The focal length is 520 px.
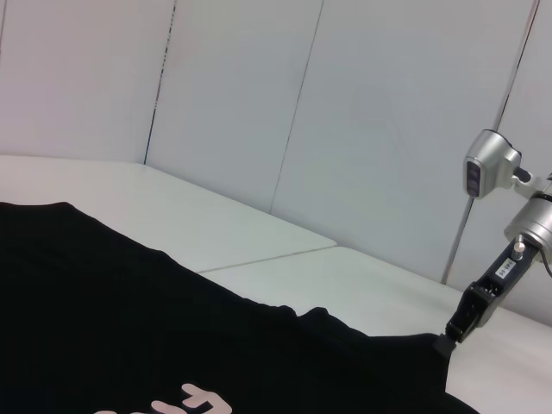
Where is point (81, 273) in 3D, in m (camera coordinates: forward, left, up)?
(0.568, 0.203, -0.068)

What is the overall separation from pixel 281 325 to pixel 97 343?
0.192 metres

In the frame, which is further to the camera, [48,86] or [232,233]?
[48,86]

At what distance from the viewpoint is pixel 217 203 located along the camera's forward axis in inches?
42.20

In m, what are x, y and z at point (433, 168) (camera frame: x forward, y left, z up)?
(0.931, -0.288, 0.074)

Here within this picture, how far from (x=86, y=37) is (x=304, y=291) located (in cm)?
71.2

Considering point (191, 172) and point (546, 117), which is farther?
point (191, 172)

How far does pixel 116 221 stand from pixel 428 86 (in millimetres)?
576

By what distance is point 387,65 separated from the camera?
96.5 centimetres

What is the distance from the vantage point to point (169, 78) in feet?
3.997

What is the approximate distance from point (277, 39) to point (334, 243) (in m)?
0.434

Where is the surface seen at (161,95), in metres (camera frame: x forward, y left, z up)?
(1.233, 0.254, 0.270)

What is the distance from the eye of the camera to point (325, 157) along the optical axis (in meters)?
1.037

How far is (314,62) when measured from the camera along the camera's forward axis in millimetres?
1038

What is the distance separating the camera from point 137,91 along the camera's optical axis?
3.922 feet

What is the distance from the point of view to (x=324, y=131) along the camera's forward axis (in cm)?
103.5

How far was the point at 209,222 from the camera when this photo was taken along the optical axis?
91.8 centimetres

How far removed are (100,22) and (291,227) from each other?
0.567 m

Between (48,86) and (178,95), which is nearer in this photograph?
(48,86)

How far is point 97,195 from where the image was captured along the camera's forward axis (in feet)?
2.970

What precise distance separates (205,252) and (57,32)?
1.857 feet

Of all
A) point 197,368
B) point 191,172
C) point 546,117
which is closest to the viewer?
point 197,368

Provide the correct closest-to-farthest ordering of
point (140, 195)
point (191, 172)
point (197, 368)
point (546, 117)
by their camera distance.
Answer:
point (197, 368) < point (546, 117) < point (140, 195) < point (191, 172)
